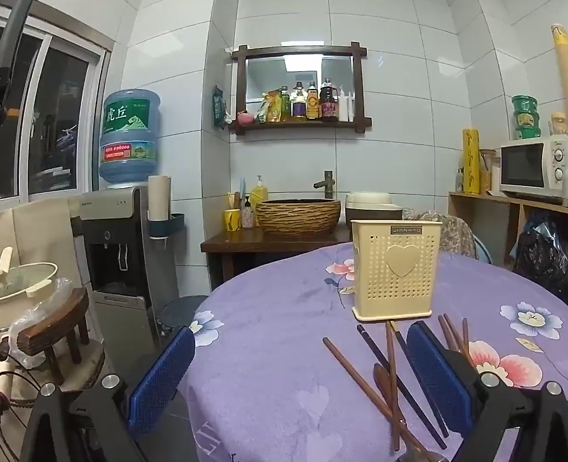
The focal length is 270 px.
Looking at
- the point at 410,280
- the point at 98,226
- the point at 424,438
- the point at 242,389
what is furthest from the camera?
the point at 98,226

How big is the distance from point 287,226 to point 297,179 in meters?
0.467

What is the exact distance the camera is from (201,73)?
995mm

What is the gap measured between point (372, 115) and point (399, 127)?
17.1 cm

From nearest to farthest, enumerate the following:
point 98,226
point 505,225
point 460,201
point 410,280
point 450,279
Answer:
point 410,280, point 450,279, point 98,226, point 505,225, point 460,201

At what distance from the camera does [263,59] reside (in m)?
1.338

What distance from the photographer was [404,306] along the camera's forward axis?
37.7cm

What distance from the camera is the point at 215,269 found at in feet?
3.851

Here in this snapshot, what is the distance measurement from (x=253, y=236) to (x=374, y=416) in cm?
97.2

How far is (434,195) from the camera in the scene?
4.486 feet

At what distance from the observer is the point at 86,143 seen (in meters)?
0.904

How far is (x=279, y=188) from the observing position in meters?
1.453

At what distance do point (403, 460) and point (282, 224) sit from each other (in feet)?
3.125

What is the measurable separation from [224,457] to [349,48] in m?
1.701

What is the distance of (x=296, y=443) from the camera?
178mm

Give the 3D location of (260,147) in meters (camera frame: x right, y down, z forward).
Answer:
(-0.137, -0.468, 1.428)

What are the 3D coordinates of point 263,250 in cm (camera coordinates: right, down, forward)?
(-8.0, 7.7, 103.5)

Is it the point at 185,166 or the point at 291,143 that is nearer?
the point at 185,166

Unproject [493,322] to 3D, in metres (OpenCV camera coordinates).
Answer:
(0.350, 0.148, 0.320)

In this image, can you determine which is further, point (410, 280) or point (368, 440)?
point (410, 280)

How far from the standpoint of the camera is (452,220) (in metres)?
0.943

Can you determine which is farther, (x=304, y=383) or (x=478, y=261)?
(x=478, y=261)

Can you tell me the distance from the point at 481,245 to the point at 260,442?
133.4 cm
